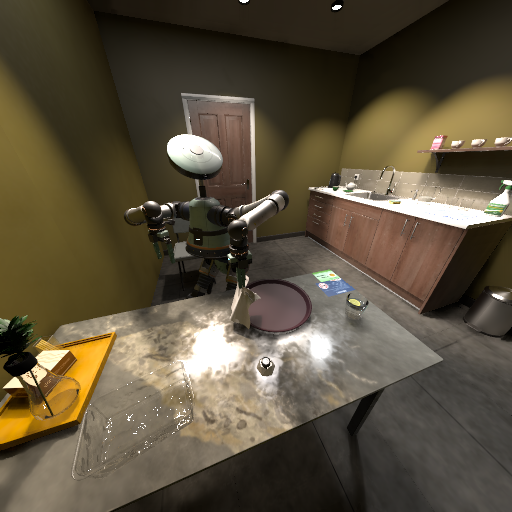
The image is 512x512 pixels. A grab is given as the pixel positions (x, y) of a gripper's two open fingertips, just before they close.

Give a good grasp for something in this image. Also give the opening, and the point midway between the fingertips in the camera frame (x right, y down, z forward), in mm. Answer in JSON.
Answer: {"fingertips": [[254, 368], [277, 370]], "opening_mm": 74, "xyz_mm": [32, 363, 577]}

